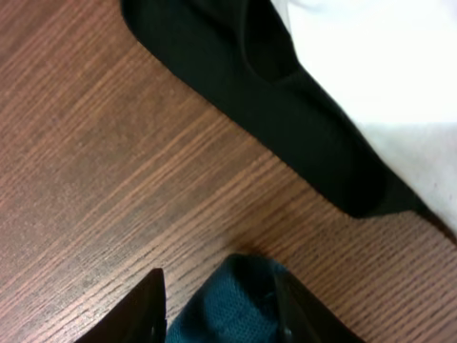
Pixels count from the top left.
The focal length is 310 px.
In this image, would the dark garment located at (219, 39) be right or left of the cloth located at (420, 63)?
Left.

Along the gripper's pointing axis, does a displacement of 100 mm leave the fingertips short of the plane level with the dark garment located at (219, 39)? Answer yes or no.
No.

